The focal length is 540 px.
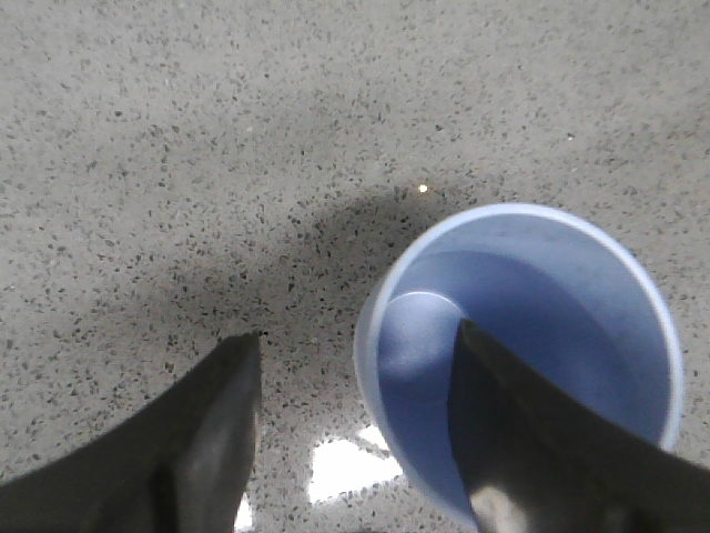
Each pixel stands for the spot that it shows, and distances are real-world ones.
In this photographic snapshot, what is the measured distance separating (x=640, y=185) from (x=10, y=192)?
0.909 feet

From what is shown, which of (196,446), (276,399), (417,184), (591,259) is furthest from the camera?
(417,184)

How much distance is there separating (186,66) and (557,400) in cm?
21.5

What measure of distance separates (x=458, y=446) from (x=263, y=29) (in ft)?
0.68

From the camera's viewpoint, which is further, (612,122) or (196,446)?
(612,122)

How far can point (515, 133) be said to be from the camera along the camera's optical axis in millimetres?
257

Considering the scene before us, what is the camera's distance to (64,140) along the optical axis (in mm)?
230

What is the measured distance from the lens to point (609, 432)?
7.7 centimetres

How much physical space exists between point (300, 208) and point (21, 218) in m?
0.11

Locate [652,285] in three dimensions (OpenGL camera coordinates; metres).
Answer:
(0.075, -0.011, -0.139)

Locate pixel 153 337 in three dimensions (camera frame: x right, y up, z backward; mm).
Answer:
(-82, -38, -221)

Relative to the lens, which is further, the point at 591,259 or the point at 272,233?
the point at 272,233

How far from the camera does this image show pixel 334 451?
223 mm

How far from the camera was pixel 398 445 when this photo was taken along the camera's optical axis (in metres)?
0.12

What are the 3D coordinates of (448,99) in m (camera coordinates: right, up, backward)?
(0.044, 0.067, -0.256)

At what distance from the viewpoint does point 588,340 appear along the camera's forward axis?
0.16 meters

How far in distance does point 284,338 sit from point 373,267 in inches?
1.91

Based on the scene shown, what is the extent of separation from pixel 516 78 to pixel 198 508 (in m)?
0.24

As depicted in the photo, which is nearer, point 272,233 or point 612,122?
point 272,233

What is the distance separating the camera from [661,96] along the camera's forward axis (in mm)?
269

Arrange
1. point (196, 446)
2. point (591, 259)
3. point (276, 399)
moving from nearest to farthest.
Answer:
point (196, 446) → point (591, 259) → point (276, 399)

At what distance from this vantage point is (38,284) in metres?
0.22

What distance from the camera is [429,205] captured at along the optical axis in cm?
24.6
